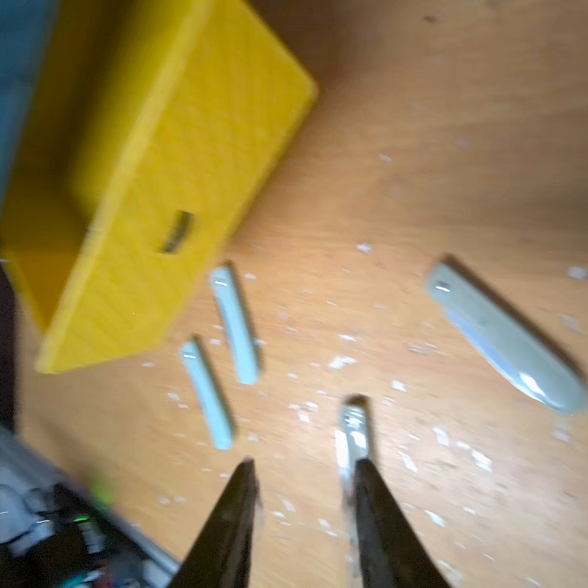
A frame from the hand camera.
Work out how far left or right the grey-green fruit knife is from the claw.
About 117mm to the right, I think.

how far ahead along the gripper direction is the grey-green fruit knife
I'd say 91mm.

